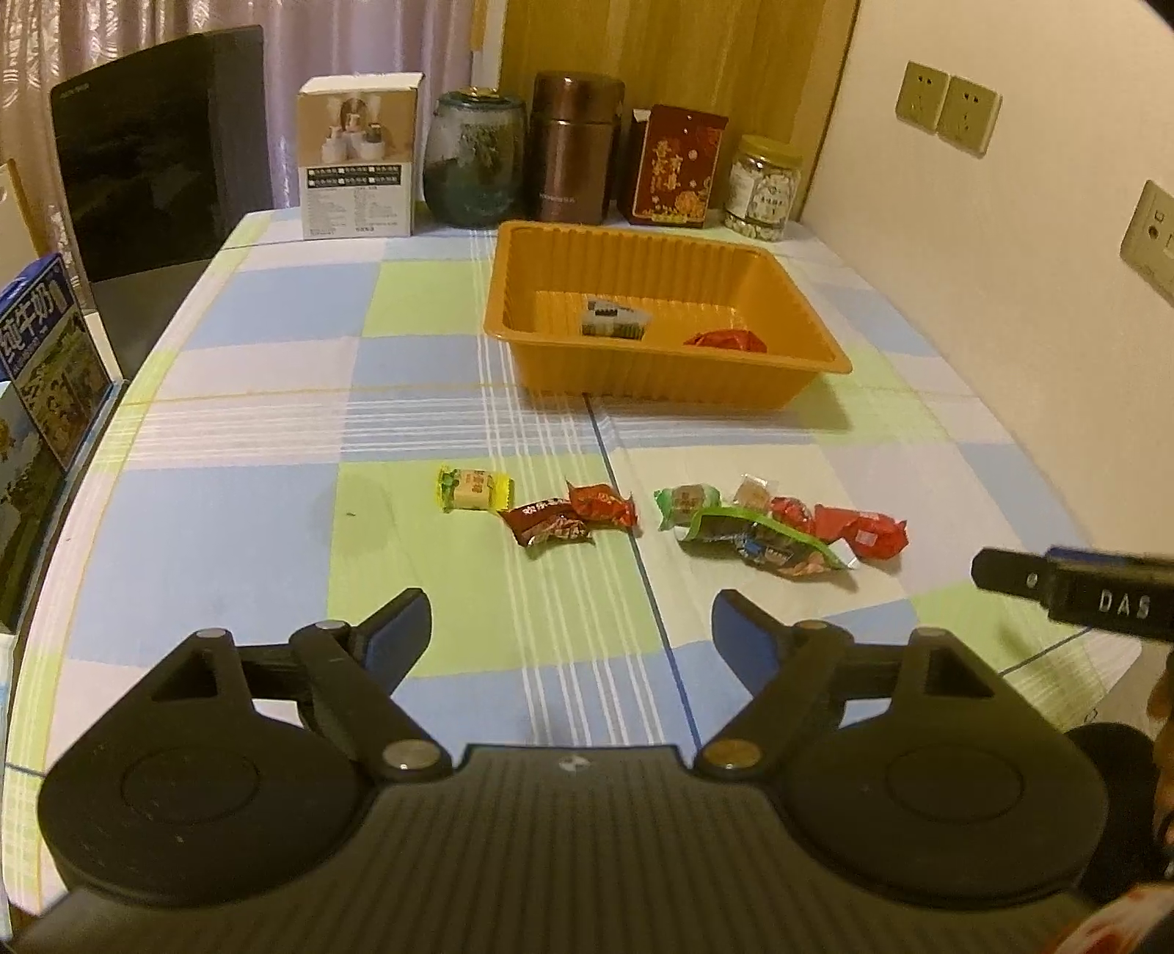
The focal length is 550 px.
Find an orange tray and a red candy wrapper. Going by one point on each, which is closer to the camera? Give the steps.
Orange tray: at (695, 286), depth: about 52.4 cm
Red candy wrapper: at (596, 505), depth: about 31.9 cm
Depths: 31.9 < 52.4
Answer: red candy wrapper
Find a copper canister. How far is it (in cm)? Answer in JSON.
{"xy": [577, 107], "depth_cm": 54.0}
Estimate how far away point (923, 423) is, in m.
0.452
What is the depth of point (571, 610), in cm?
28.6
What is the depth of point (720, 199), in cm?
75.4
